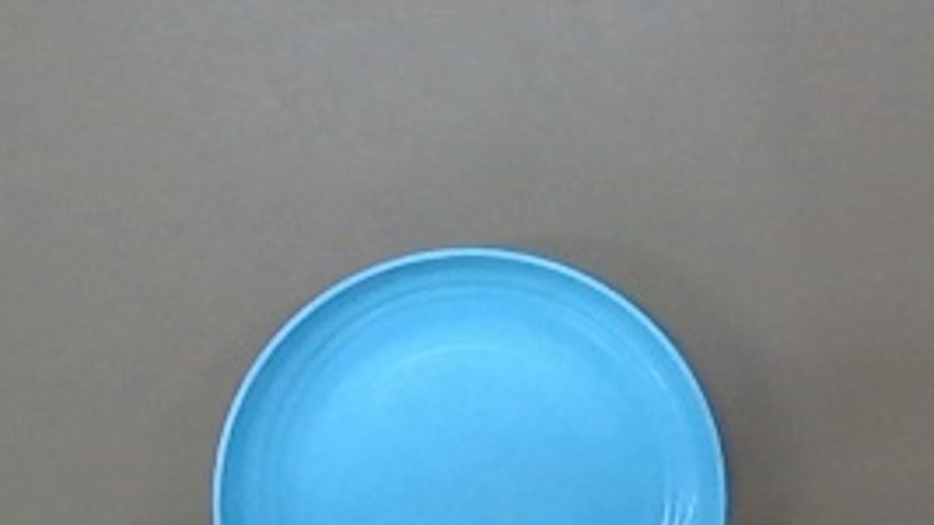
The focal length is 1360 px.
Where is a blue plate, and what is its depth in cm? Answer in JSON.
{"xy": [473, 467], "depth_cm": 54.4}
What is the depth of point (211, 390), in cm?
54.4
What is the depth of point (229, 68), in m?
0.54
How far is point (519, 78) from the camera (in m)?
0.54
